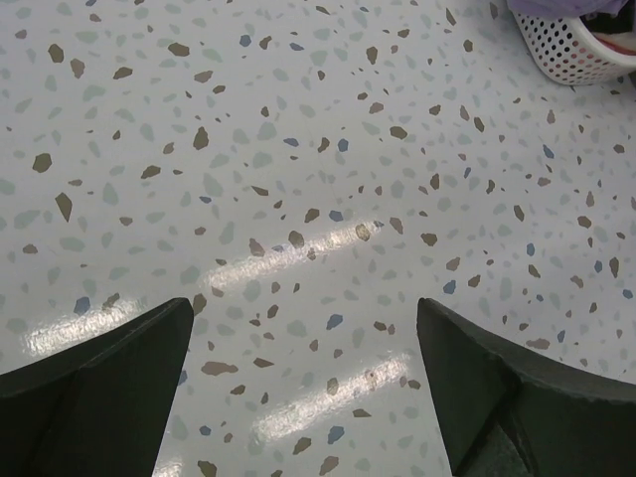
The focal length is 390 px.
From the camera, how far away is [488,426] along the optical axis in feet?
0.28

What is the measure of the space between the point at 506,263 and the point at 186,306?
1.305 ft

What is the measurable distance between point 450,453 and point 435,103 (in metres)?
0.43

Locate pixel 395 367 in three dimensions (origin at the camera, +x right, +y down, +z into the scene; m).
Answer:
(0.070, 0.125, 0.385)

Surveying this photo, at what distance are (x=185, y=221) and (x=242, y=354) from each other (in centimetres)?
13.5

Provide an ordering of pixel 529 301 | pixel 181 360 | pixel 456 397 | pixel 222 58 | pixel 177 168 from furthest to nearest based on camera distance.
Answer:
pixel 529 301 → pixel 222 58 → pixel 177 168 → pixel 181 360 → pixel 456 397

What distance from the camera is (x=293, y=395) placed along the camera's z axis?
0.35 meters

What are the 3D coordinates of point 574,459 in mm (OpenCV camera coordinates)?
(39, 34, 59)

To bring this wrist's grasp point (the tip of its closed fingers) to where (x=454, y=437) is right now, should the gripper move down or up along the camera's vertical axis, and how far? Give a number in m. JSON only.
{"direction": "down", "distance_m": 0.030}

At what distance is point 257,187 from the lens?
390 mm

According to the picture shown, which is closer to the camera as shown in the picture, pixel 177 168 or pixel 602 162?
pixel 177 168

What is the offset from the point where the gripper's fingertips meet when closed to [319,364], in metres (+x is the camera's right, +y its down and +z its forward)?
(0.003, 0.092, 0.219)

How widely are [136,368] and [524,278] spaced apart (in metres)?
0.44

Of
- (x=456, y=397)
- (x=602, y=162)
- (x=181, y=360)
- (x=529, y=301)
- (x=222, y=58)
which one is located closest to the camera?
(x=456, y=397)

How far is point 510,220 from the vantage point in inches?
18.03

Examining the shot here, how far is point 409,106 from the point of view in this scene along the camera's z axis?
457mm

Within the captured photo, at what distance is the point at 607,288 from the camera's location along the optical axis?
0.47 meters

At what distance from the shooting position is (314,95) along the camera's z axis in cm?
42.8

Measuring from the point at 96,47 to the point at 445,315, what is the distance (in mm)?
427

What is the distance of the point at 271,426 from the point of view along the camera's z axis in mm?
345

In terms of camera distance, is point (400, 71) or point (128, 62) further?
point (400, 71)

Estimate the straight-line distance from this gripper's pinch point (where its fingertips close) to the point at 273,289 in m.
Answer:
0.23

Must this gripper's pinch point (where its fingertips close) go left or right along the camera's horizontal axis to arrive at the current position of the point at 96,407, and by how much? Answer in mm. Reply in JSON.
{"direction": "left", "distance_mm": 42}

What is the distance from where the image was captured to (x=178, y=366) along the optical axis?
0.13m

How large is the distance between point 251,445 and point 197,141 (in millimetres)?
289

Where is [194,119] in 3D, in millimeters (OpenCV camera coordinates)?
(-131, -123, 388)

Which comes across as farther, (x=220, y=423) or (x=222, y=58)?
(x=222, y=58)
